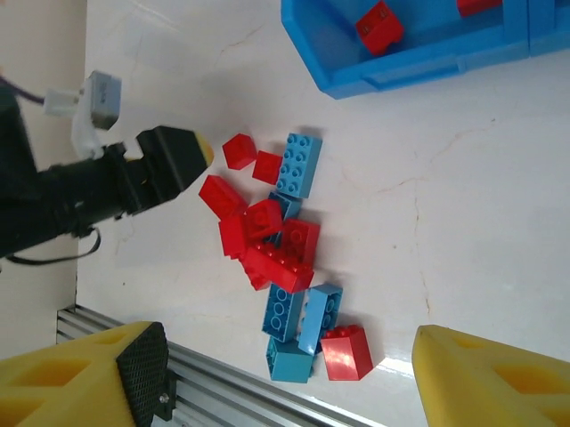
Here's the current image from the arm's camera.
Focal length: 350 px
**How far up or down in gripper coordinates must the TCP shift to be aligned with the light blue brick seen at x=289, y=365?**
down: 8.8 in

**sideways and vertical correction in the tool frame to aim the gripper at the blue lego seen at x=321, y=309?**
right: 1.3 in, down: 6.1 in

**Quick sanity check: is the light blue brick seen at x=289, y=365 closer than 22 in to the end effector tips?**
yes

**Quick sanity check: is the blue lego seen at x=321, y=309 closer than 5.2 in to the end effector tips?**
no

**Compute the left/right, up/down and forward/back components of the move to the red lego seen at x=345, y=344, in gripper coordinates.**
right: 2.1 in, down: 6.8 in, forward: 6.2 in

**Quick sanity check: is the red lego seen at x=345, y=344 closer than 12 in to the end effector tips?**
yes

